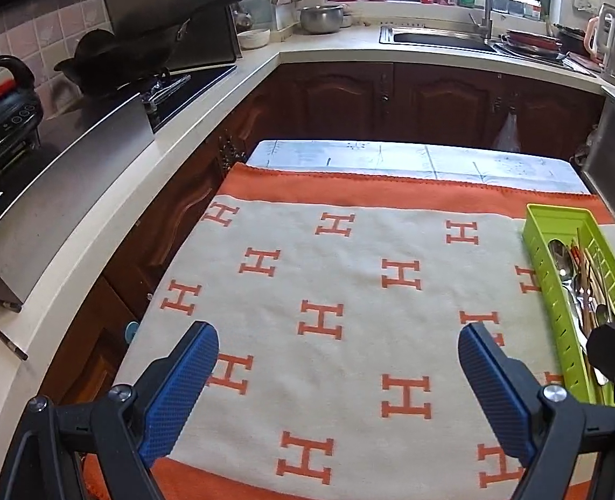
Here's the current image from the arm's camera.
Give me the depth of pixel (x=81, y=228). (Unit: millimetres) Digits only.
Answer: 341
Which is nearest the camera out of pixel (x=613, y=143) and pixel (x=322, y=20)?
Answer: pixel (x=613, y=143)
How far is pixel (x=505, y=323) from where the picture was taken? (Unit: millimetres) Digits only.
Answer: 298
